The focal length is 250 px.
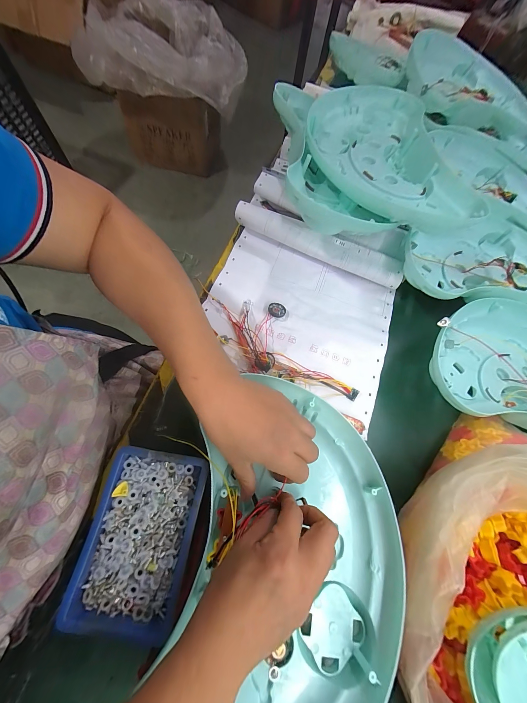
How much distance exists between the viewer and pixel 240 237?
16.76 inches

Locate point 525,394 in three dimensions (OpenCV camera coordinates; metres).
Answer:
(0.348, 0.057, 0.334)

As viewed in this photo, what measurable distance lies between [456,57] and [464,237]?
0.38 meters

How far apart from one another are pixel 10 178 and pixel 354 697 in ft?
1.61

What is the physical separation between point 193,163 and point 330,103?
129.4cm

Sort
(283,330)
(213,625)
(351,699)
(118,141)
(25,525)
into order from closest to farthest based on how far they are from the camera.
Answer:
(213,625), (25,525), (351,699), (283,330), (118,141)

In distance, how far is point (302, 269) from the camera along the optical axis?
1.376ft

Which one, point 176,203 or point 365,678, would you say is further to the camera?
point 176,203

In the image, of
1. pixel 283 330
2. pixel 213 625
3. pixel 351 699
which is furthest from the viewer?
pixel 283 330

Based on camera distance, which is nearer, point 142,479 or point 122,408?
point 142,479

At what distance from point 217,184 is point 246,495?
66.83 inches

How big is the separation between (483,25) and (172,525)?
137.5cm

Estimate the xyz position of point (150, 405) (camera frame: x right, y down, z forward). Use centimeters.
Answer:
(-14.7, 7.0, 32.7)

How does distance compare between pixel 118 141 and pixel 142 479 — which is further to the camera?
pixel 118 141

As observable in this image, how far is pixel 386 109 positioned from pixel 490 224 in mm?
270

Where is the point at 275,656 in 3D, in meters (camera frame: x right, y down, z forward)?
(0.011, 0.266, 0.219)

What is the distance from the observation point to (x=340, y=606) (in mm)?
251

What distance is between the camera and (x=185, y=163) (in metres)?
1.41

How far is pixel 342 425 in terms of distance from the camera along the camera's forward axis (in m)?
0.29

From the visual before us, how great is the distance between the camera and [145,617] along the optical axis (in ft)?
0.73

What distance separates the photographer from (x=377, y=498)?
27.0 cm

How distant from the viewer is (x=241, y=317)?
0.37 metres

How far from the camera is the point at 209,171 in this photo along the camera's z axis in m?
1.47
